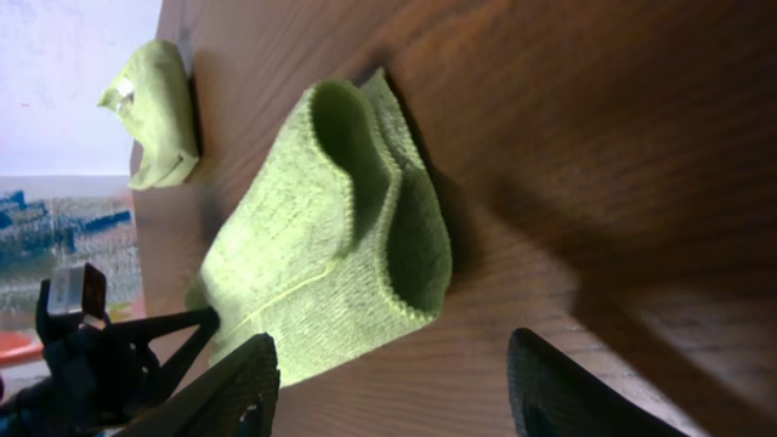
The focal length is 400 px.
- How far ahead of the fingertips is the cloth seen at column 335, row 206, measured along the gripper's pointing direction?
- 6 cm
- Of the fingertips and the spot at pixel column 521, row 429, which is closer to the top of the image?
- the fingertips
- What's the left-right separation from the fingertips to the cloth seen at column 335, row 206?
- left by 2 cm
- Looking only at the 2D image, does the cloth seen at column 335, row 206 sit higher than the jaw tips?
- yes
